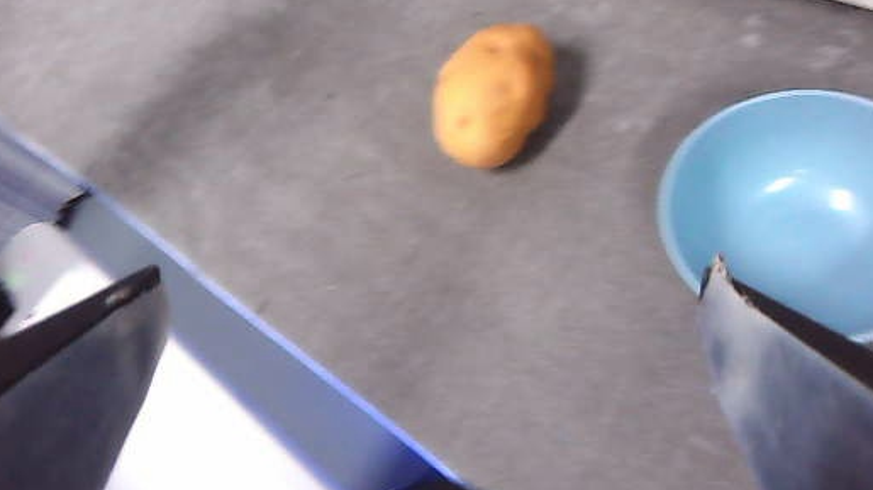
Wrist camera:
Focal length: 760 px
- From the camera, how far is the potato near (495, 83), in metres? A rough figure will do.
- ~0.44 metres.
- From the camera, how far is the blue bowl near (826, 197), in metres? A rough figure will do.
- ~0.38 metres.
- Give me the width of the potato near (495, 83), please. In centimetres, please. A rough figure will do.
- ~7 centimetres.
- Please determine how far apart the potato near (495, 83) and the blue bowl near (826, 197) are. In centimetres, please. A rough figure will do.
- ~18 centimetres.
